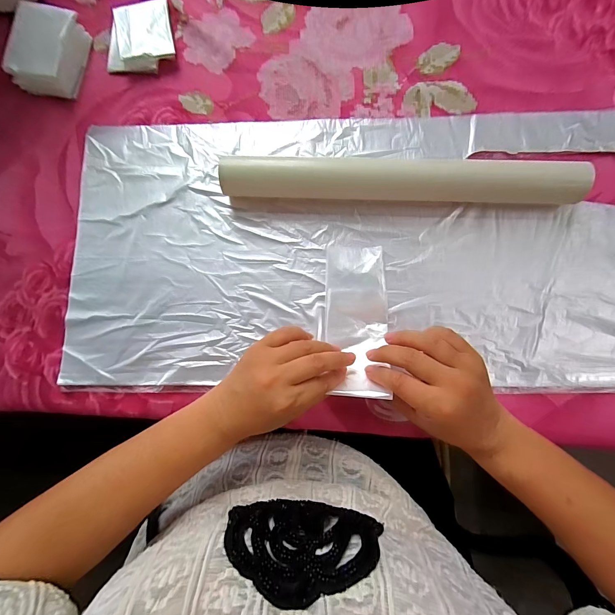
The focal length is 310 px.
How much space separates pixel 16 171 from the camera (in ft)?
1.17

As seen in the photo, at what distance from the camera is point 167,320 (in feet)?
1.10

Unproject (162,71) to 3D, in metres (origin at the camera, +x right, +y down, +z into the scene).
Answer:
(-0.170, -0.275, 0.367)

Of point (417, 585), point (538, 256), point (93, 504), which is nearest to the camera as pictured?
point (417, 585)

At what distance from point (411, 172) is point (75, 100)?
0.40 m

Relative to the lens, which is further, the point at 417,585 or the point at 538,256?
the point at 538,256

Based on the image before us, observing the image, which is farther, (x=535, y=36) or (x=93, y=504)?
(x=535, y=36)

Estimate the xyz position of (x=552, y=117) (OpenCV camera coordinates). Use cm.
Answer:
(26.4, -20.4, 33.6)

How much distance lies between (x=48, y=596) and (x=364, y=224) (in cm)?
38.0

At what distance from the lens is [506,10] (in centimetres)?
35.9

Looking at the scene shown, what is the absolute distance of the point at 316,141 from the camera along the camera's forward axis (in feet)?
1.15

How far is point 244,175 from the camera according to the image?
1.054 feet

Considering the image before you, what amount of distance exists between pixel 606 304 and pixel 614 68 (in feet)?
0.86

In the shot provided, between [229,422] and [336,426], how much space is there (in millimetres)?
114

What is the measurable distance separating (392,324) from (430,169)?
0.566ft

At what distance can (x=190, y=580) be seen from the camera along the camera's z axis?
17.2cm

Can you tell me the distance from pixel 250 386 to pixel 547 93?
43.7 centimetres

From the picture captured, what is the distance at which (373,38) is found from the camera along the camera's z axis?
0.36m

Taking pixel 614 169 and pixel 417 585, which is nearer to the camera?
pixel 417 585

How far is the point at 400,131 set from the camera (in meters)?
0.35

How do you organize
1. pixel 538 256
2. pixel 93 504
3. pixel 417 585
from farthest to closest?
pixel 538 256 > pixel 93 504 > pixel 417 585

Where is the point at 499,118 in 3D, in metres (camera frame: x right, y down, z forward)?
(0.209, -0.205, 0.340)

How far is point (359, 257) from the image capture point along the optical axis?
0.32 meters
